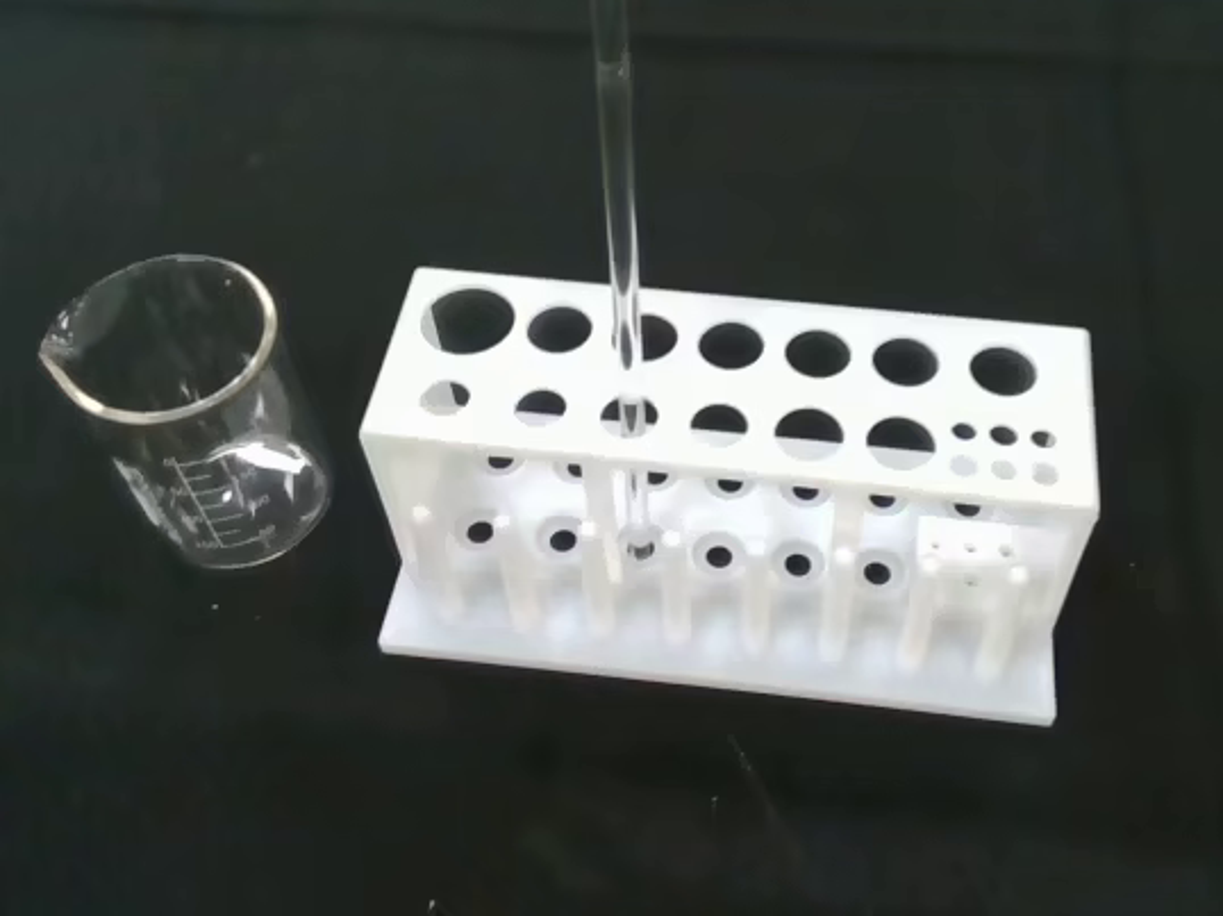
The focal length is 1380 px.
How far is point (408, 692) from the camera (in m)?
0.47
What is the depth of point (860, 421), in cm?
43.3
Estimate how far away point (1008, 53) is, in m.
0.68
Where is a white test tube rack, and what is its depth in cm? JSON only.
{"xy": [796, 564], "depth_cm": 49.9}
